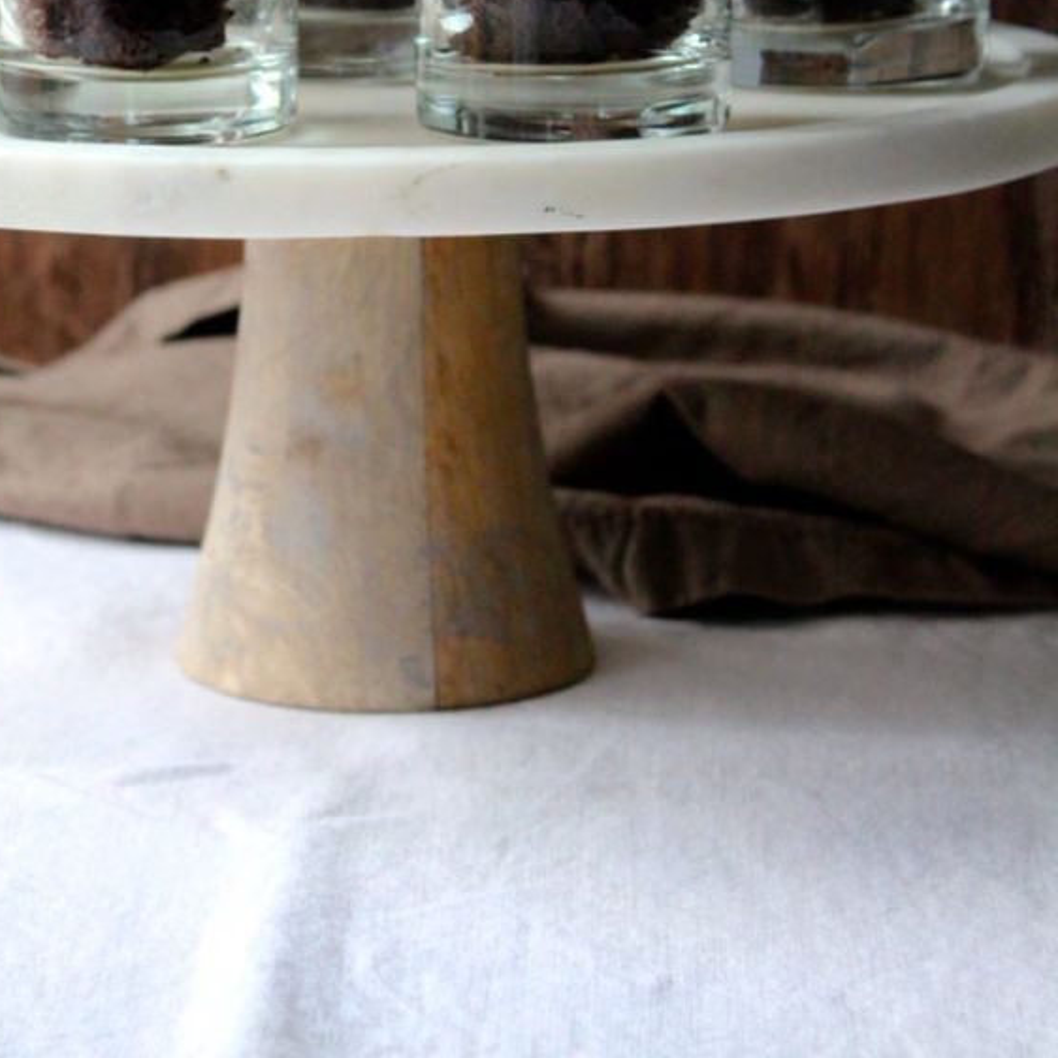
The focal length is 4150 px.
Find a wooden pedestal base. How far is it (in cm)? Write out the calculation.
Location: (383, 486)
Edge pixels: (379, 241), (388, 706)
Size in the image = sqrt((388 - 379)^2 + (706 - 241)^2) = 465 px
Physical size ≈ 8.2 cm
Distance = focal length * physical size / size in the image = 4150 * 8.2 / 465 = 73.2 cm
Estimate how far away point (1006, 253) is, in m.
0.944
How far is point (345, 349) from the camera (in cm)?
73.4
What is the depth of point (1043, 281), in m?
0.945
